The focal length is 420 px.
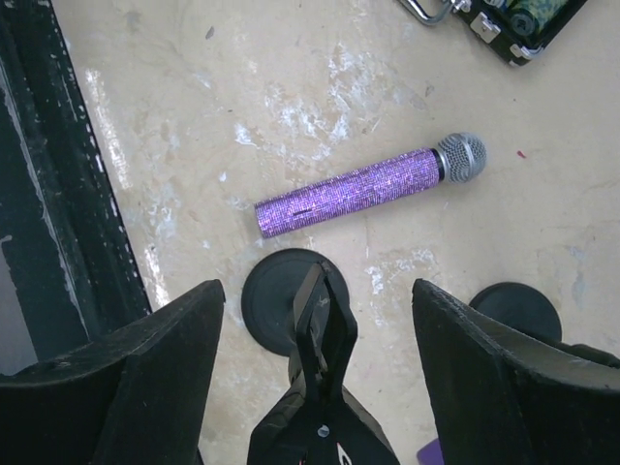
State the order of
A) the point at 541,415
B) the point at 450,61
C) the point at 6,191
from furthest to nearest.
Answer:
the point at 450,61
the point at 6,191
the point at 541,415

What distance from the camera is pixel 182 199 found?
0.430m

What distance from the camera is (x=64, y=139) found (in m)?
0.420

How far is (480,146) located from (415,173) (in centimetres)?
7.3

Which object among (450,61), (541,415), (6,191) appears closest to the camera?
(541,415)

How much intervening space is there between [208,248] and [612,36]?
0.513 meters

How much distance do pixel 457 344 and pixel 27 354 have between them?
1.443 feet

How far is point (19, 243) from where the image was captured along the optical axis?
0.409m

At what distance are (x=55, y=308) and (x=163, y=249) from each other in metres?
0.115

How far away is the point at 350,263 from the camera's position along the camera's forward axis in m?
0.440

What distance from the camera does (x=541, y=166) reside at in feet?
1.508

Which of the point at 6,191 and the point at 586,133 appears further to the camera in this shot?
the point at 586,133

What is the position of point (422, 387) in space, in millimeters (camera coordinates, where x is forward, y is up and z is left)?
(441, -166, -120)

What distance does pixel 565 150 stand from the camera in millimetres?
463

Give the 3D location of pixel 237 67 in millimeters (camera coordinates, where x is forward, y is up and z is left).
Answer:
(438, 171, 74)

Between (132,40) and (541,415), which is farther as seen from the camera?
(132,40)

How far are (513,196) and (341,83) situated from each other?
0.736ft

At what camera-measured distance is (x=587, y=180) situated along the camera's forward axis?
464 millimetres

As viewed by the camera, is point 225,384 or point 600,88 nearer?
point 225,384

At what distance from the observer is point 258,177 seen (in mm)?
436

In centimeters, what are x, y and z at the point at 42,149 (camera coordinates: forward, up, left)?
(41.8, 8.1, 26.3)

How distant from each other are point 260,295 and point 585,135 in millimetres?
403

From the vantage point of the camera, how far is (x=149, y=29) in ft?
1.421
